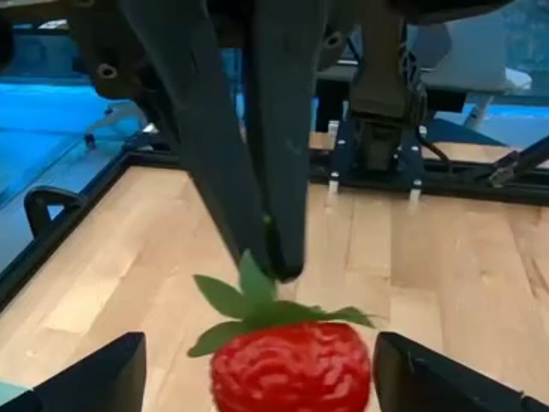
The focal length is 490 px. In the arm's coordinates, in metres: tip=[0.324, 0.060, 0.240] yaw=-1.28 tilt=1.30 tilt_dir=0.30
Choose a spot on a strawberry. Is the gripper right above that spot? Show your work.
Strawberry: pixel (293, 391)
Spot straight below the gripper: (263, 359)
Error right in the image ≈ 0.003 m
Error up in the image ≈ -0.017 m
Image right, in the arm's axes = (cos(yaw), sin(yaw)) = (cos(-1.28), sin(-1.28)) = (0.287, -0.958)
Image up, in the arm's axes = (-sin(yaw), cos(yaw)) = (0.958, 0.287)
Move = error right · image right + error up · image up = 0.003 · (0.287, -0.958) + (-0.017) · (0.958, 0.287) = (-0.015, -0.008) m
Target = tip + move = (0.324, 0.060) + (-0.015, -0.008) = (0.309, 0.052) m
Length of the move = √((-0.015)² + (-0.008)²) = 0.017 m
Lined up (within 0.02 m)? 0.017 < 0.02, so yes
